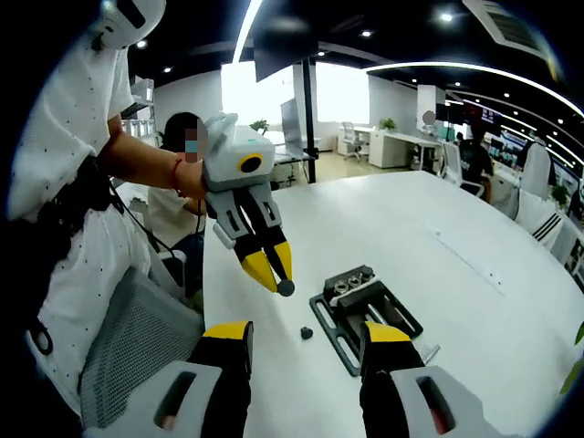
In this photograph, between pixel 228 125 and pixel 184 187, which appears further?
pixel 184 187

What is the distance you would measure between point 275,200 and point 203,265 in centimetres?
35.0

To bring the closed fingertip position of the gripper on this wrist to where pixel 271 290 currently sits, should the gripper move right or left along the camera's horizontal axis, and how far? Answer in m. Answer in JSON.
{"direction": "left", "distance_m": 0.036}

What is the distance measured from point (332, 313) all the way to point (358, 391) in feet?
0.439

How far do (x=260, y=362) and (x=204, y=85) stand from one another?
4668mm

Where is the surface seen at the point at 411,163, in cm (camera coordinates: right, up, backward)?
(252.8, 153.0, -371.1)

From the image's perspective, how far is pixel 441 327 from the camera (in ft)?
0.779

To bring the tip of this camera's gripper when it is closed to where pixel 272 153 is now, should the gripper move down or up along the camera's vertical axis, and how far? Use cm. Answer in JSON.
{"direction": "up", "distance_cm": 14.5}

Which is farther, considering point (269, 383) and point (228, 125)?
point (269, 383)

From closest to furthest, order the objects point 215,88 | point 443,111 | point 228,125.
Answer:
point 228,125
point 443,111
point 215,88

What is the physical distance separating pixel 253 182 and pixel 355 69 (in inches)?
219.71

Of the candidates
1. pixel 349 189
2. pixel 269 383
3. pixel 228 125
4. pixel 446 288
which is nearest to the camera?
pixel 228 125

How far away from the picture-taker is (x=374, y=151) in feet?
11.856

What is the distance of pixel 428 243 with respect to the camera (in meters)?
0.430

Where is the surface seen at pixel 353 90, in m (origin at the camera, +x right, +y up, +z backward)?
(1.363, 3.644, -3.939)

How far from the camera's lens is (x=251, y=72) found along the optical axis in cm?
306.9

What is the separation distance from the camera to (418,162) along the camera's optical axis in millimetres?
3504

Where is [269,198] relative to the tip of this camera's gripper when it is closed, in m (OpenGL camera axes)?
(-0.043, 0.102, -0.111)

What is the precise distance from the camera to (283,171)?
48.33 inches

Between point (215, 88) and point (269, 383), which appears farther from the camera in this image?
point (215, 88)

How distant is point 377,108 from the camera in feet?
14.090

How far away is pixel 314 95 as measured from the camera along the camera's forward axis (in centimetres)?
379.7

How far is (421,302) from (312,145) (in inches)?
32.84

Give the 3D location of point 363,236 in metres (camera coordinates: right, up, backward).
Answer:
(0.157, -0.015, -0.468)

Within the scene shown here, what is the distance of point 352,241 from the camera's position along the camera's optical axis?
1.488 ft

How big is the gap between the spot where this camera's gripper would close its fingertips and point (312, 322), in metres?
0.179

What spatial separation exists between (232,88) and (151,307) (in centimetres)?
449.6
